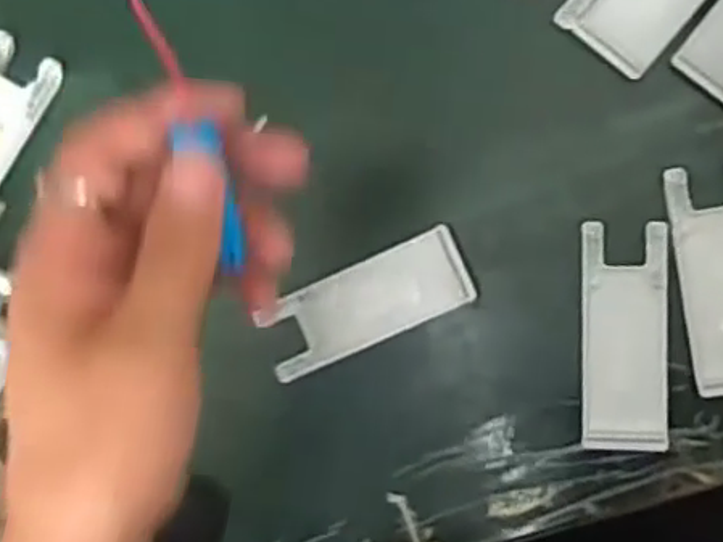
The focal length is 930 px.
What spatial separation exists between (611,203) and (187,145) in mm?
220

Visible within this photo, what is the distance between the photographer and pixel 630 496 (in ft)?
1.437

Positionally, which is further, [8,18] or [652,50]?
[8,18]

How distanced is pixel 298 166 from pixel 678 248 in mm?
209

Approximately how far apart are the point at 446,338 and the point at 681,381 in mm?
116

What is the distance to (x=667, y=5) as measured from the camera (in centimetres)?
42.0

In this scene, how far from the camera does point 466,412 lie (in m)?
0.465

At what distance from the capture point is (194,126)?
280 millimetres

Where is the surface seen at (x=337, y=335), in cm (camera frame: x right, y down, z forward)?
(-1.1, 3.1, 45.8)

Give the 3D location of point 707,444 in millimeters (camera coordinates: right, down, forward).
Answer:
(162, 81, 426)

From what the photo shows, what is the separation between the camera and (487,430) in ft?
1.511

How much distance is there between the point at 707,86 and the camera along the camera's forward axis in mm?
412

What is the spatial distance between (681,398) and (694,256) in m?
0.067

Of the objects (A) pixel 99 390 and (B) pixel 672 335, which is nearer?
(A) pixel 99 390

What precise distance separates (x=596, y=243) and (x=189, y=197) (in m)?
0.222

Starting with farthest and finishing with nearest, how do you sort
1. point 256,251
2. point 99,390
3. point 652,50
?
point 652,50
point 256,251
point 99,390

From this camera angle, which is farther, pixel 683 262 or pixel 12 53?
pixel 12 53

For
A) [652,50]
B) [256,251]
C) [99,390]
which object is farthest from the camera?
[652,50]

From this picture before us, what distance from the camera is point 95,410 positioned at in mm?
264

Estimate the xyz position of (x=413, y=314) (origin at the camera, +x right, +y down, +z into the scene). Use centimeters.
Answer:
(2.6, 2.1, 45.2)

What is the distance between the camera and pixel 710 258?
0.421m

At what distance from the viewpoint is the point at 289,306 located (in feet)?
1.514

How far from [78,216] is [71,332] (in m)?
0.037
